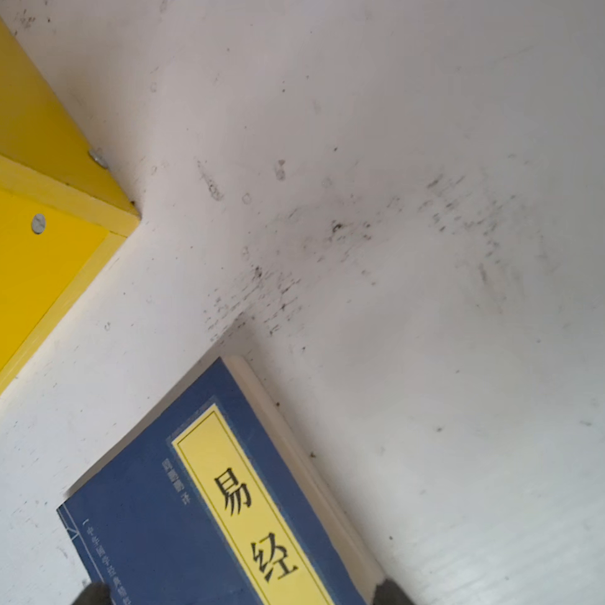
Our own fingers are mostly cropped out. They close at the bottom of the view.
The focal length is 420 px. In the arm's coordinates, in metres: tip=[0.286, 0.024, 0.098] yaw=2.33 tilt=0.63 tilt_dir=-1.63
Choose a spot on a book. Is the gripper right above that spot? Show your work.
Book: at (214, 533)
Going straight down, the gripper lands at: (317, 506)
Offset right in the picture ≈ -0.045 m
Offset up in the picture ≈ -0.019 m
Picture right, in the arm's axes = (cos(yaw), sin(yaw)) = (cos(2.33), sin(2.33)) = (-0.688, 0.725)
Picture up, in the arm's axes = (-sin(yaw), cos(yaw)) = (-0.725, -0.688)
Move = offset right × picture right + offset up × picture up = -0.045 × (-0.688, 0.725) + (-0.019) × (-0.725, -0.688) = (0.045, -0.020) m
Target = tip + move = (0.286, 0.024) + (0.045, -0.020) = (0.331, 0.004) m
Distance to move = √(0.045² + (-0.020)²) = 0.049 m
Lined up (within 0.02 m)? 0.049 ≥ 0.02, so no
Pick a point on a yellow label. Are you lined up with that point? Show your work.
Yellow label: at (268, 551)
Going straight down, the gripper lands at: (317, 506)
Offset right in the picture ≈ -0.021 m
Offset up in the picture ≈ -0.020 m
Picture right, in the arm's axes = (cos(yaw), sin(yaw)) = (cos(2.33), sin(2.33)) = (-0.688, 0.725)
Picture up, in the arm's axes = (-sin(yaw), cos(yaw)) = (-0.725, -0.688)
Move = offset right × picture right + offset up × picture up = -0.021 × (-0.688, 0.725) + (-0.020) × (-0.725, -0.688) = (0.029, -0.001) m
Target = tip + move = (0.286, 0.024) + (0.029, -0.001) = (0.315, 0.023) m
Distance to move = √(0.029² + (-0.001)²) = 0.029 m
Lined up (within 0.02 m)? 0.029 ≥ 0.02, so no
